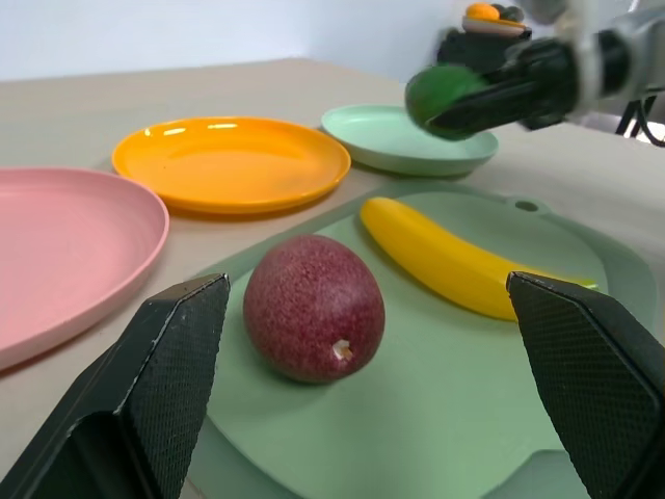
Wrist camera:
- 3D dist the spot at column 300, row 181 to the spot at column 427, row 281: 6.6 inches
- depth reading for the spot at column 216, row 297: 3.7 inches
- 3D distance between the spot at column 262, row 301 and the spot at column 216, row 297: 2.7 inches
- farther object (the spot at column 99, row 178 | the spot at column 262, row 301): the spot at column 99, row 178
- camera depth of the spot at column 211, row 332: 3.5 inches
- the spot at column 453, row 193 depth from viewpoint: 14.4 inches
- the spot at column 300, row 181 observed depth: 14.1 inches
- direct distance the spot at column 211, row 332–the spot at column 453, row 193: 12.4 inches
